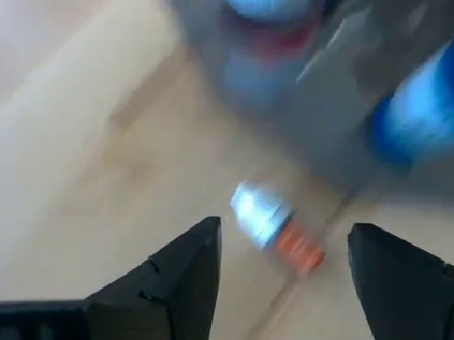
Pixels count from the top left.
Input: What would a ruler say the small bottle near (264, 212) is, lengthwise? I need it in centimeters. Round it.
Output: 6
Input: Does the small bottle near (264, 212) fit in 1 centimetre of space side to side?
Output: No.
